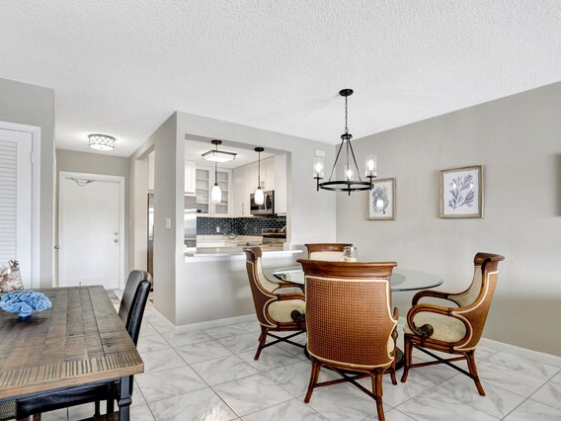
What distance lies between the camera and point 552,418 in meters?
2.09

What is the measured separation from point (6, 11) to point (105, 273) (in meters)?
4.47

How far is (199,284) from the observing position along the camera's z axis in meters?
3.71

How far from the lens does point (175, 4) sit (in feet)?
6.12

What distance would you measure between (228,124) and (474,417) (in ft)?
11.3

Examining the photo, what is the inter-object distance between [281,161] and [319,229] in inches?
50.8

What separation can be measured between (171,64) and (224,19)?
75 centimetres

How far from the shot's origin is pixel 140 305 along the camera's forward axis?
165 cm

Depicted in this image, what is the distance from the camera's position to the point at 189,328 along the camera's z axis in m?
3.60

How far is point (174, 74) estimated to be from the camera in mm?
2715

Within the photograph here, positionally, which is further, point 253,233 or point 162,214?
point 253,233

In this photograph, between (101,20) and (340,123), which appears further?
(340,123)

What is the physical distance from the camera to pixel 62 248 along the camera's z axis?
5201 mm

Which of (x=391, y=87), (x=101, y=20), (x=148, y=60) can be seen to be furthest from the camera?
(x=391, y=87)

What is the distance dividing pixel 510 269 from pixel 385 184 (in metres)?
1.61

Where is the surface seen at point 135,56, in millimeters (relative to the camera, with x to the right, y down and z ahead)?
(-1061, -1125, 2427)

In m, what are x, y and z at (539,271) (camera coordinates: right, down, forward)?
(2.23, 0.52, 2.95)

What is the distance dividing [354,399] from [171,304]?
2.23 metres

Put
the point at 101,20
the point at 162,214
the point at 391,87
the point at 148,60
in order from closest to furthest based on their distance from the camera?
the point at 101,20 → the point at 148,60 → the point at 391,87 → the point at 162,214

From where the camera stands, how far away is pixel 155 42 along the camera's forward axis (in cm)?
224

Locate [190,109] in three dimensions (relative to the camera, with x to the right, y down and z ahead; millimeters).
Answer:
(-954, -1065, 3502)

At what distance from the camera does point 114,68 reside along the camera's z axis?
2604 mm

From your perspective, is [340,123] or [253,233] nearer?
[340,123]
